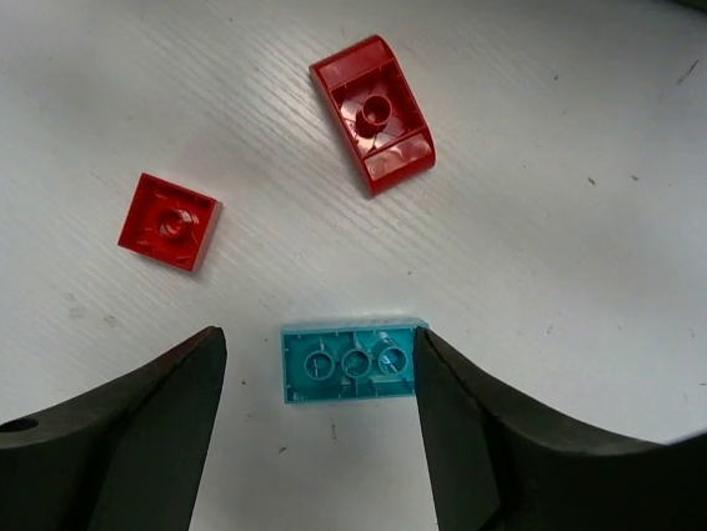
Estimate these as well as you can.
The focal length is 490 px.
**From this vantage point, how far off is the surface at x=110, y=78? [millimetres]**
213

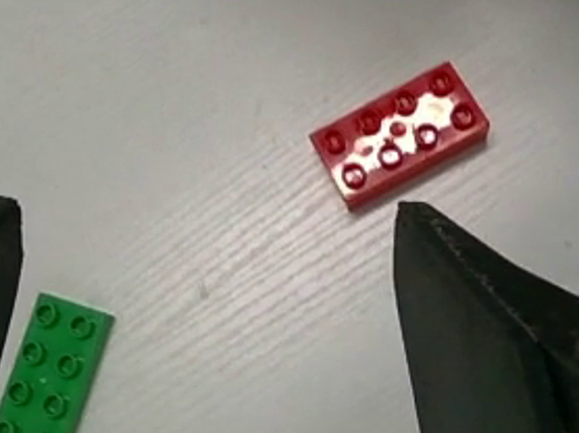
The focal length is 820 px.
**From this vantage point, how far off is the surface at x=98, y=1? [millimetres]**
376

